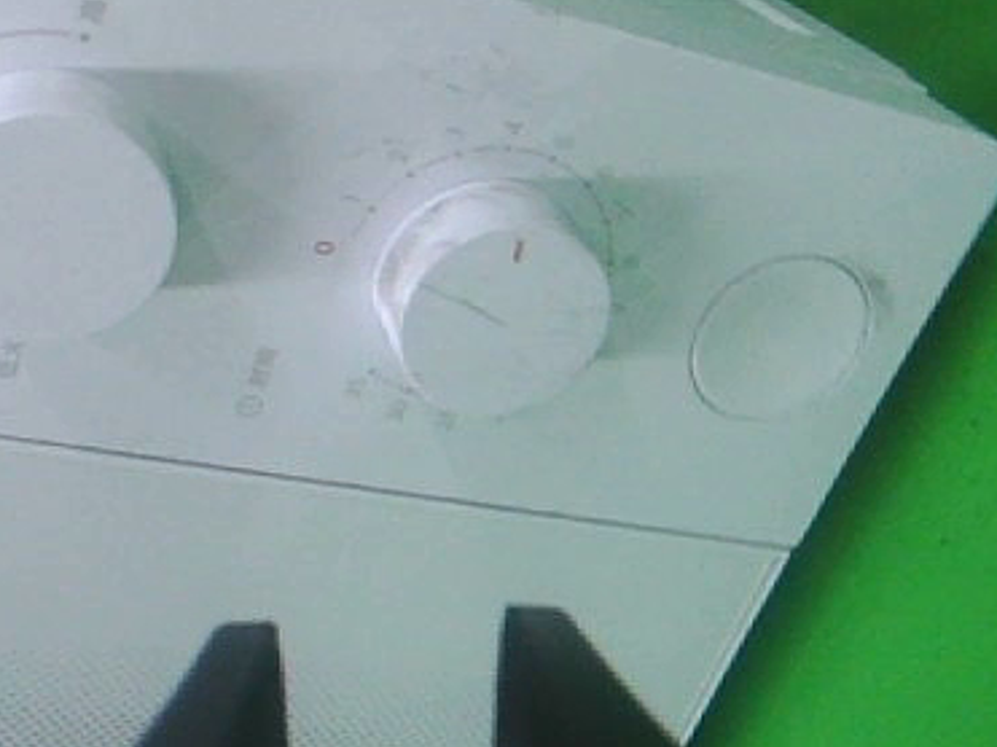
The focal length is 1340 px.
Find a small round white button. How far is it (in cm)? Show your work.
Location: (780, 334)
Edge pixels: (699, 390), (857, 284)
Size in the image = √((857 - 699)² + (390 - 284)²) = 190 px
Actual size ≈ 3.4 cm
Distance from the camera = focal length × actual size / size in the image = 1340 × 3.4 / 190 = 24.0 cm
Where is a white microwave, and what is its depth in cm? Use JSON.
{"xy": [119, 213], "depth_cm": 19.3}
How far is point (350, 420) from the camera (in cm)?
23.7
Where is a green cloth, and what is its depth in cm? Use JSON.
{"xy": [971, 697], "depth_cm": 25.1}
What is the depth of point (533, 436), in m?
0.246
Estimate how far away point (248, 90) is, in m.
0.204
